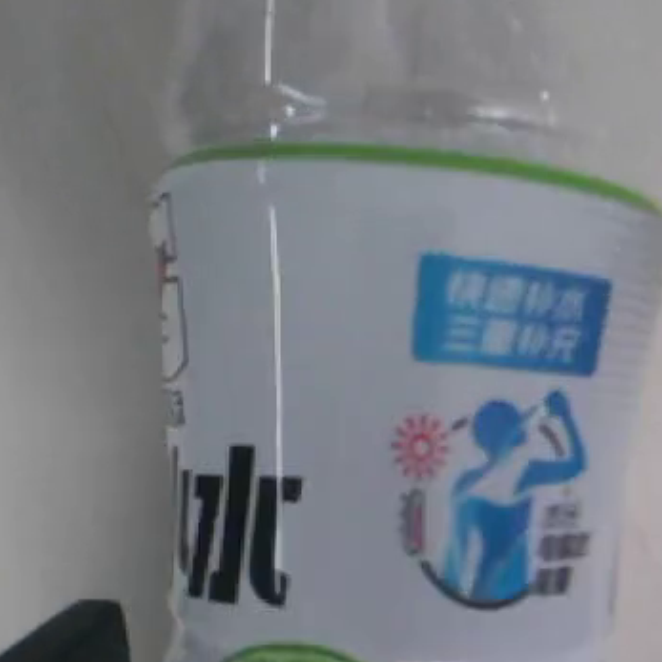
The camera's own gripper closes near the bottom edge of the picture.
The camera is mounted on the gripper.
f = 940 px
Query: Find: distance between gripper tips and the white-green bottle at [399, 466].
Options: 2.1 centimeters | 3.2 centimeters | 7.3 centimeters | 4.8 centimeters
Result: 3.2 centimeters
